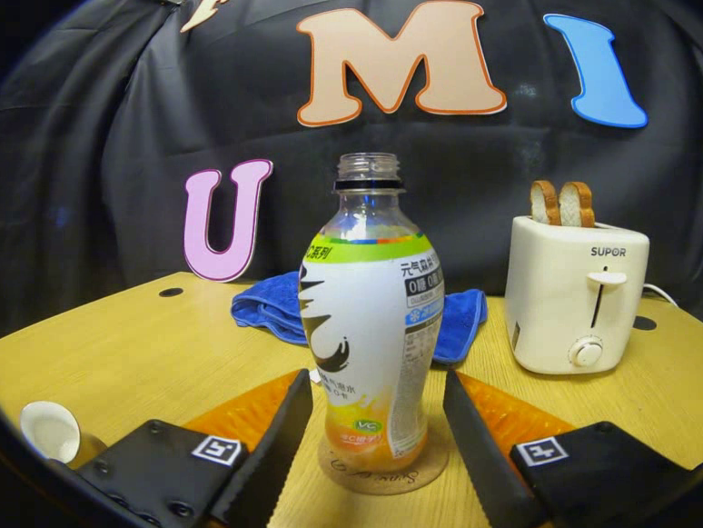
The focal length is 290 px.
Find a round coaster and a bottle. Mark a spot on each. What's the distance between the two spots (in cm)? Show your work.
Round coaster: at (417, 473), depth ≈ 15.4 cm
Bottle: at (369, 273), depth ≈ 10.8 cm
Offset in the image plane ≈ 17.5 cm
Depth offset = 15.4 − 10.8 = 4.6 cm
Straight-line distance = √(offset in the image plane² + depth offset²) = √(17.5² + 4.6²) = 18.1 cm
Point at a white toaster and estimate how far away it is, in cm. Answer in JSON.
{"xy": [575, 264], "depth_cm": 22.4}
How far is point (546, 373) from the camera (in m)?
0.269
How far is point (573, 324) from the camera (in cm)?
23.2
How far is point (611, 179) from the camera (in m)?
0.432
